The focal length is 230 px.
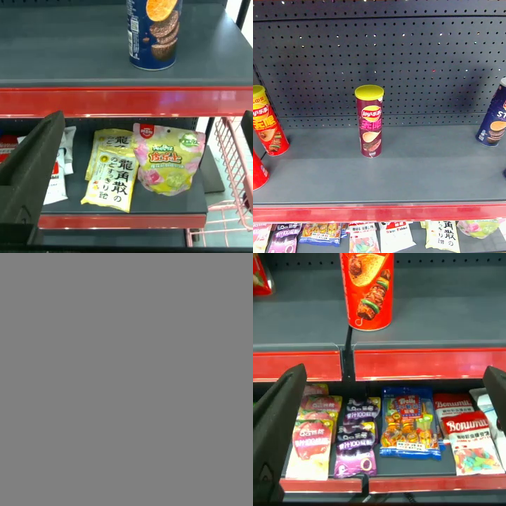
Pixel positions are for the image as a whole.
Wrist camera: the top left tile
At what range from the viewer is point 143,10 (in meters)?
0.259

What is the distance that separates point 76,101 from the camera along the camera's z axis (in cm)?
30.0

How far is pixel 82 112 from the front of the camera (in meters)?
0.304

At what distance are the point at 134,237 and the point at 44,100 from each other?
79.4cm

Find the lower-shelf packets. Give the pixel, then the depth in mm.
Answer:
[167,158], 554 mm

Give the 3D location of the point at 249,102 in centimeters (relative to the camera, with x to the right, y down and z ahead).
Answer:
(16.0, -3.1, 29.5)

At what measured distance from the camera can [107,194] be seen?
0.611 metres

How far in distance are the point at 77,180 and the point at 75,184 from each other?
0.045ft

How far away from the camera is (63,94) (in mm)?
298

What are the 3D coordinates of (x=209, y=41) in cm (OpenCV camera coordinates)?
(13.1, -13.5, 36.3)

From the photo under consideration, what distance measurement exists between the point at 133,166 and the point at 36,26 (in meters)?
0.423

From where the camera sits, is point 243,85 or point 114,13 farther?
point 114,13

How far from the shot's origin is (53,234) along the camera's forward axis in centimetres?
94.4

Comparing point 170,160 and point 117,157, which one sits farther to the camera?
point 117,157

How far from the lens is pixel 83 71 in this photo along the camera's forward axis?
12.44 inches

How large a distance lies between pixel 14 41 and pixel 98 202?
1.363 feet

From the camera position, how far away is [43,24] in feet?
1.464

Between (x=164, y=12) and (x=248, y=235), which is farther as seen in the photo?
(x=248, y=235)
